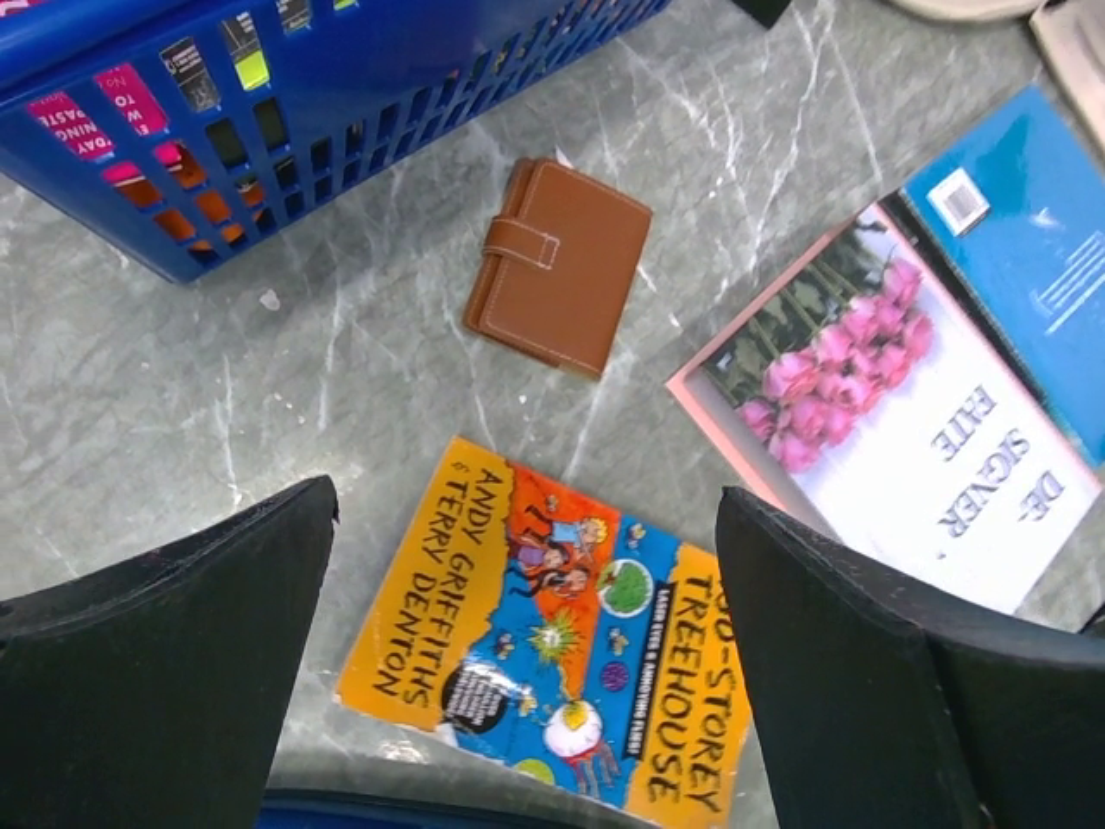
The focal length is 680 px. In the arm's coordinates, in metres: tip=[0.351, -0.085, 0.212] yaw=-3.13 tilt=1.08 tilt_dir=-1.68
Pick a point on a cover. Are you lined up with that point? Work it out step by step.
Cover: at (543, 629)
Spot straight below the gripper: (450, 523)
Offset right in the image ≈ 0.045 m
Offset up in the image ≈ -0.050 m
Image right, in the arm's axes = (cos(yaw), sin(yaw)) = (cos(-3.13), sin(-3.13)) = (-1.000, -0.012)
Image up, in the arm's axes = (-sin(yaw), cos(yaw)) = (0.012, -1.000)
Move = offset right × image right + offset up × image up = 0.045 × (-1.000, -0.012) + (-0.050) × (0.012, -1.000) = (-0.046, 0.049) m
Target = tip + move = (0.351, -0.085) + (-0.046, 0.049) = (0.305, -0.036) m
Length of the move = √((-0.046)² + 0.049²) = 0.067 m
Lined up (within 0.02 m)? 0.067 ≥ 0.02, so no
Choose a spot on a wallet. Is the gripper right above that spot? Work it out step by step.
Wallet: at (565, 240)
Spot straight below the gripper: (450, 523)
Offset right in the image ≈ 0.054 m
Offset up in the image ≈ 0.148 m
Image right, in the arm's axes = (cos(yaw), sin(yaw)) = (cos(-3.13), sin(-3.13)) = (-1.000, -0.012)
Image up, in the arm's axes = (-sin(yaw), cos(yaw)) = (0.012, -1.000)
Move = offset right × image right + offset up × image up = 0.054 × (-1.000, -0.012) + 0.148 × (0.012, -1.000) = (-0.052, -0.149) m
Target = tip + move = (0.351, -0.085) + (-0.052, -0.149) = (0.299, -0.234) m
Length of the move = √((-0.052)² + (-0.149)²) = 0.158 m
Lined up (within 0.02 m)? 0.158 ≥ 0.02, so no
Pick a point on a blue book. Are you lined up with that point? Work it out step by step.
Blue book: at (1007, 206)
Spot straight below the gripper: (450, 523)
Offset right in the image ≈ 0.344 m
Offset up in the image ≈ 0.207 m
Image right, in the arm's axes = (cos(yaw), sin(yaw)) = (cos(-3.13), sin(-3.13)) = (-1.000, -0.012)
Image up, in the arm's axes = (-sin(yaw), cos(yaw)) = (0.012, -1.000)
Move = offset right × image right + offset up × image up = 0.344 × (-1.000, -0.012) + 0.207 × (0.012, -1.000) = (-0.342, -0.211) m
Target = tip + move = (0.351, -0.085) + (-0.342, -0.211) = (0.009, -0.296) m
Length of the move = √((-0.342)² + (-0.211)²) = 0.402 m
Lined up (within 0.02 m)? 0.402 ≥ 0.02, so no
